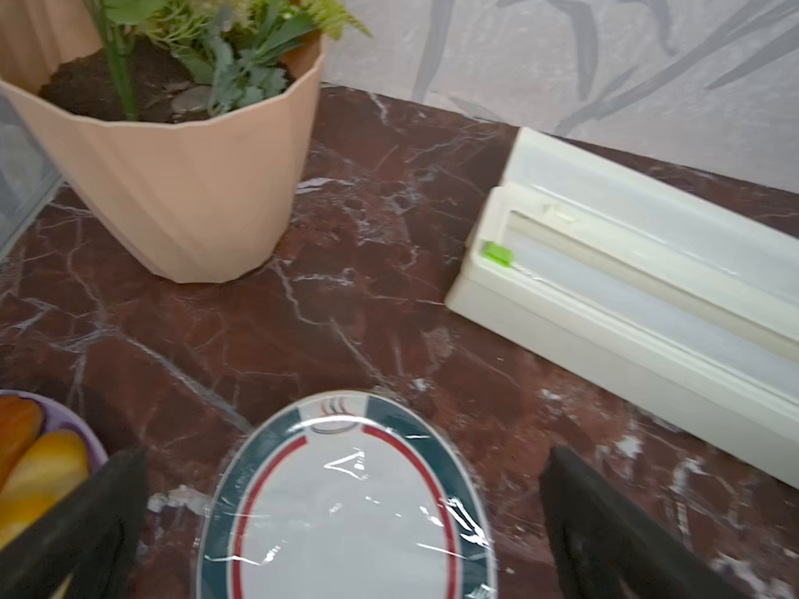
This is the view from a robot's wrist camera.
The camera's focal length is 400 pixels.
How far the fingers are from the plate at (350,514) (cm)? about 21.3 cm
